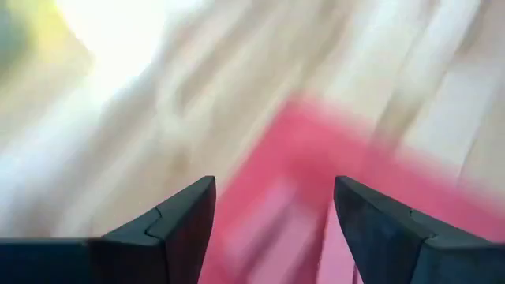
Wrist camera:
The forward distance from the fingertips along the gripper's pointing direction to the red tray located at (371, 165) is 10.8 centimetres.
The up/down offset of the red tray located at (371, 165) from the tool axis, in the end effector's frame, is 3.8 centimetres down.
